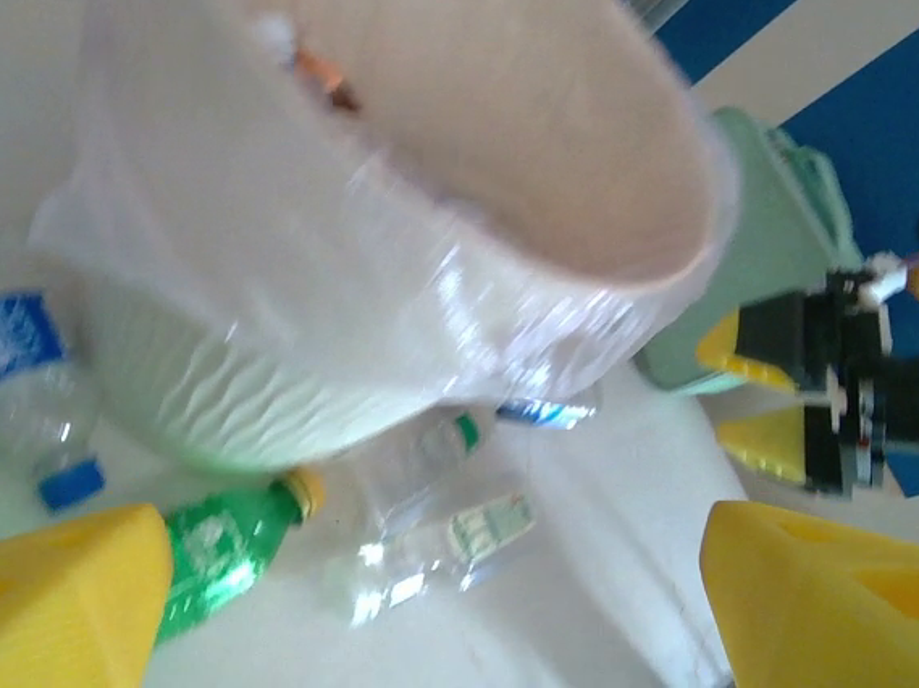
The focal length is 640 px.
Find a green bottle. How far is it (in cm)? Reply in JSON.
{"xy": [226, 535], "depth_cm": 33.1}
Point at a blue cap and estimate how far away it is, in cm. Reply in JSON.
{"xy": [79, 482], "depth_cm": 33.1}
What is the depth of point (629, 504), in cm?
60.0
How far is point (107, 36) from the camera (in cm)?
20.2
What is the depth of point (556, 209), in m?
0.377
